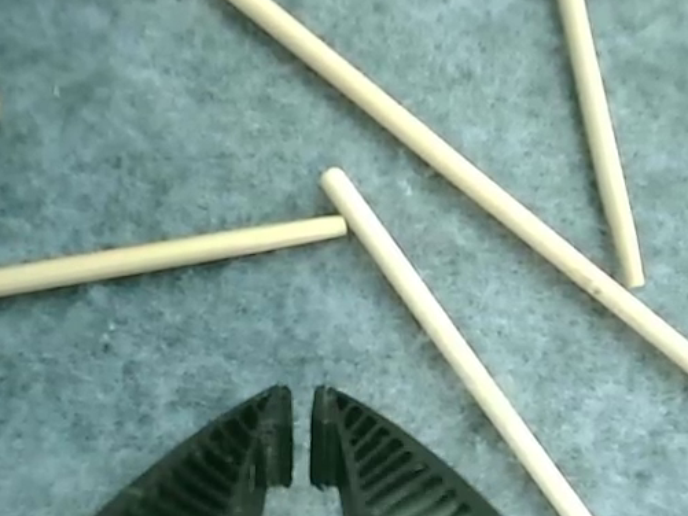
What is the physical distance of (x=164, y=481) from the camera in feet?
0.304

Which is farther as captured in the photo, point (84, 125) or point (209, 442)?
point (84, 125)

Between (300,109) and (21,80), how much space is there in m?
0.056

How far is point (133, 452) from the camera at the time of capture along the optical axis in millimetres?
126

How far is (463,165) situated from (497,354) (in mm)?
43

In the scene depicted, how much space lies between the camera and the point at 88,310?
0.413 feet

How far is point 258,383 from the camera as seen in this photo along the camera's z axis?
13.1 centimetres

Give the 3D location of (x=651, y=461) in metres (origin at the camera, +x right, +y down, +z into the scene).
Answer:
(0.072, 0.048, 0.145)

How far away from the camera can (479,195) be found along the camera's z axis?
5.47 inches

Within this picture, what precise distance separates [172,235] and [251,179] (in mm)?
21

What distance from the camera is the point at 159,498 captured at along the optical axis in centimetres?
9.0

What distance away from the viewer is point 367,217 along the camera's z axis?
0.134 m

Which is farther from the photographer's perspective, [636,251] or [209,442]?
[636,251]

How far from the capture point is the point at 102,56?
5.07 inches

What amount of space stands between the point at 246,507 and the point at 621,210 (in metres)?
0.106

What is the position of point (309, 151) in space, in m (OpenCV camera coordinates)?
(-0.007, -0.023, 0.135)

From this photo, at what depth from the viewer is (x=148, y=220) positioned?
129 millimetres

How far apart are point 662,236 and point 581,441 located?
52mm

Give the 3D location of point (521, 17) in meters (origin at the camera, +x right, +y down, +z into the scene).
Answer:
(0.041, -0.055, 0.145)

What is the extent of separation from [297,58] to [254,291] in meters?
0.051
